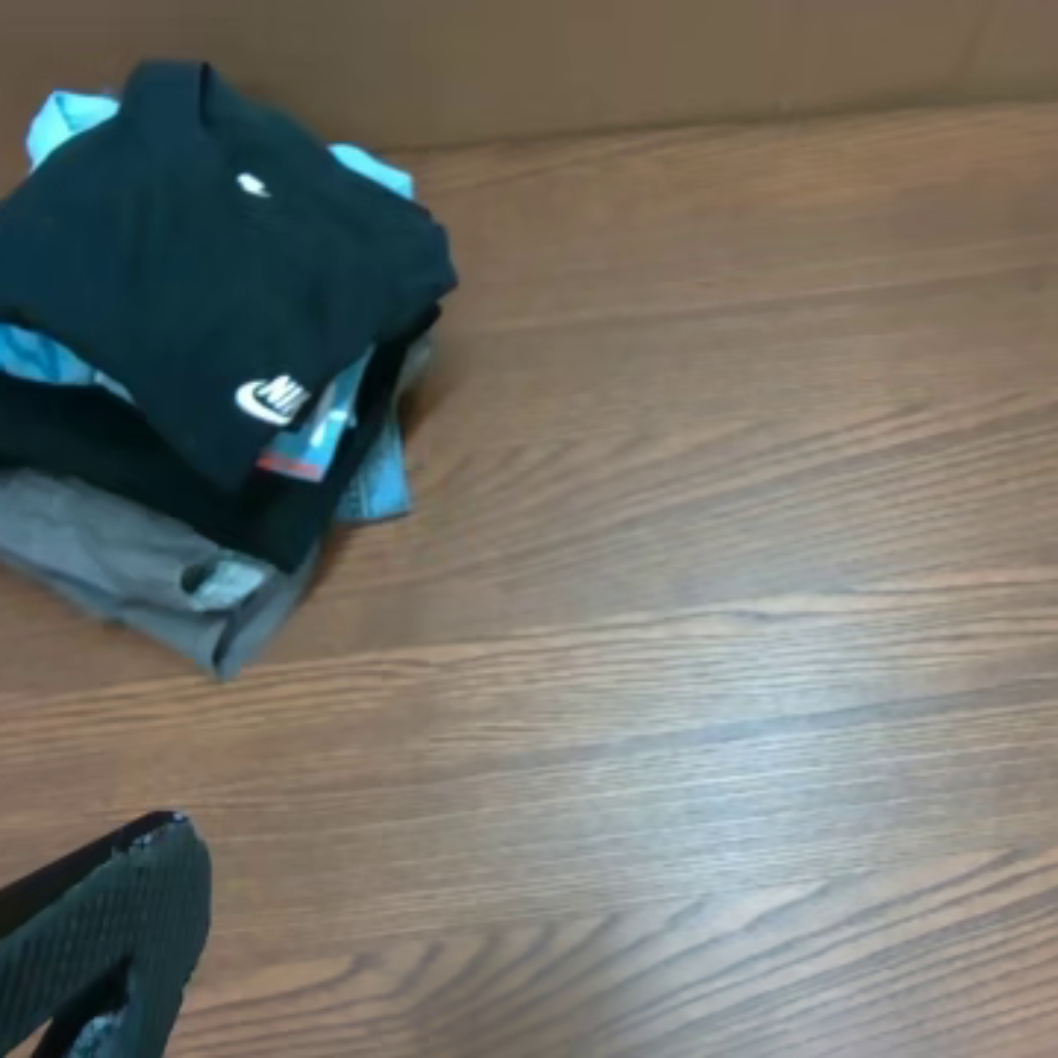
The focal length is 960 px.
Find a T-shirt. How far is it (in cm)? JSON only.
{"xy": [189, 248], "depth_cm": 42.5}
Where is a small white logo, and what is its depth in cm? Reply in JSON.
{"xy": [268, 398], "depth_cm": 43.2}
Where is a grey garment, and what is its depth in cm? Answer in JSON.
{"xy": [22, 515], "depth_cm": 49.8}
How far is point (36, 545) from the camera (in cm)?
49.4
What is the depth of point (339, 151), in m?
0.531
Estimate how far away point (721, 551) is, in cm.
58.9
